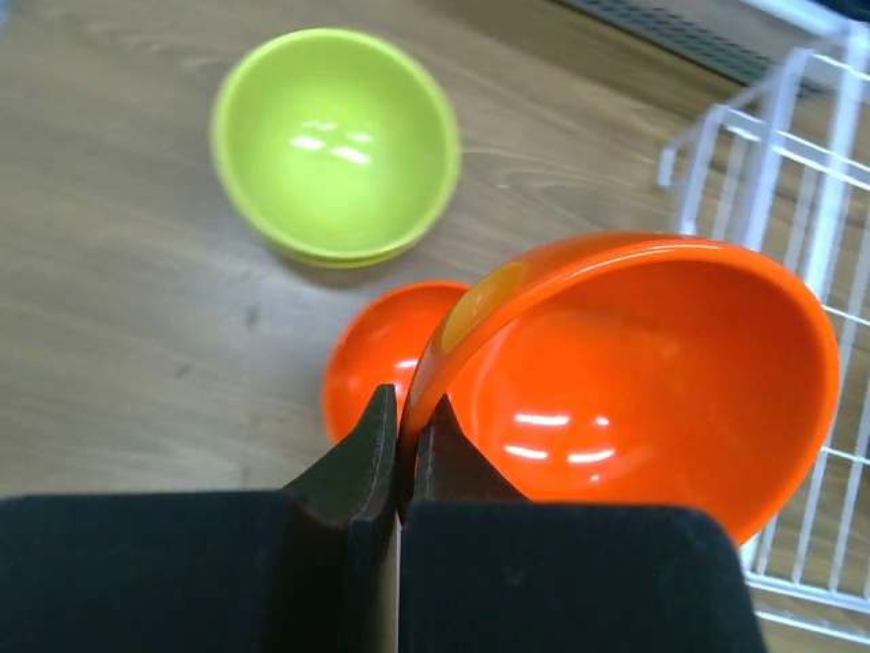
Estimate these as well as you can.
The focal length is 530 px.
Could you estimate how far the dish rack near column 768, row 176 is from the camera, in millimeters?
about 244 millimeters

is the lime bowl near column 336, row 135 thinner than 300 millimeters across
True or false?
true

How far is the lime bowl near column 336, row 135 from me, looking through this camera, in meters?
about 0.277 meters

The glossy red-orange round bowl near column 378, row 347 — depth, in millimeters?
about 277 millimeters

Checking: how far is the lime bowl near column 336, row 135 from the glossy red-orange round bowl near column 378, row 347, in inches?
about 4.4 inches

